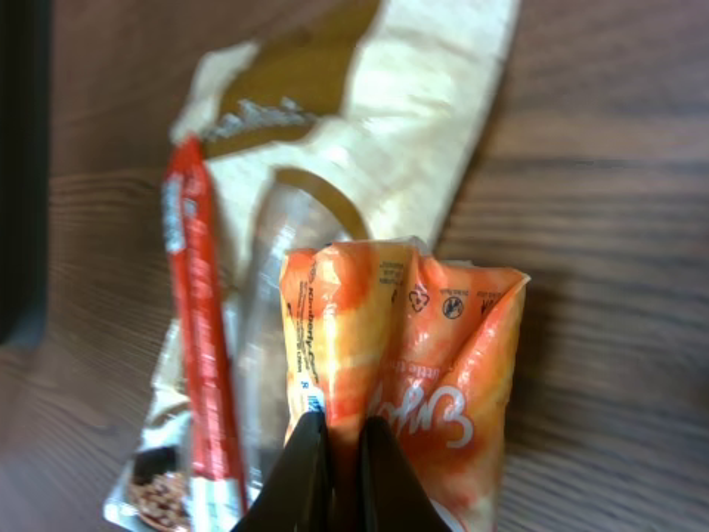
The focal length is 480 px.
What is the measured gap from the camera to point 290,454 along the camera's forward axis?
74 mm

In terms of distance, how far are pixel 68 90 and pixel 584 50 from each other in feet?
1.180

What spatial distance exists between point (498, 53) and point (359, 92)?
41 millimetres

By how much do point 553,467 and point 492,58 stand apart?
0.113 m

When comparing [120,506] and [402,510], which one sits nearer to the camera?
[402,510]

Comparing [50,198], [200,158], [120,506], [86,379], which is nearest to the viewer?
[200,158]

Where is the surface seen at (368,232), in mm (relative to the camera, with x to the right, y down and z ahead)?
(4, -10, 142)

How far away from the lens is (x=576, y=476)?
125mm

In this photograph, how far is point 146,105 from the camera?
0.896ft

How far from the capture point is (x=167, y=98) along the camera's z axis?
0.258 meters

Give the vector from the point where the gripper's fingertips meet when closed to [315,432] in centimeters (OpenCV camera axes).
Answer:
(-0.6, -0.6, -1.3)

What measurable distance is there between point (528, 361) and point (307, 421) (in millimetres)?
74

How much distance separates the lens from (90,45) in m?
0.324

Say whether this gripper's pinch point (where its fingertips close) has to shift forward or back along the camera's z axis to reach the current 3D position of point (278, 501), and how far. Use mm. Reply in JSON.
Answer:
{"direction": "back", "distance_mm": 34}

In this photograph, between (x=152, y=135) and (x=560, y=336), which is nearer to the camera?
(x=560, y=336)

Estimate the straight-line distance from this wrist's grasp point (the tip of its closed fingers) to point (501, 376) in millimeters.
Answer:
35

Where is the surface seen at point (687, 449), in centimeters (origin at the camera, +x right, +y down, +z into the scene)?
(7.7, 4.2, 11.0)

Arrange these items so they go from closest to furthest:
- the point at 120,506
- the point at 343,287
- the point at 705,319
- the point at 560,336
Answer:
1. the point at 343,287
2. the point at 705,319
3. the point at 560,336
4. the point at 120,506

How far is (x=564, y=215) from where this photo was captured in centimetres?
12.7

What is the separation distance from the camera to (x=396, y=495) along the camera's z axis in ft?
0.205

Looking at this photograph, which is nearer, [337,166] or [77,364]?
[337,166]

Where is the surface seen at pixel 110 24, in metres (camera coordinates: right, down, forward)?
(-0.158, -0.156, 0.305)

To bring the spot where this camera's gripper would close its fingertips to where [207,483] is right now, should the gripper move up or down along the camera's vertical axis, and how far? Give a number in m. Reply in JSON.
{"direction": "down", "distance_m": 0.038}

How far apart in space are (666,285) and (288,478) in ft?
0.320

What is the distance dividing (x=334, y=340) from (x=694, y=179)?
0.091 m

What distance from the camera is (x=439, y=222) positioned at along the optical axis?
0.142 metres

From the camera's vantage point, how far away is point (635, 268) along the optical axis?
11.6cm
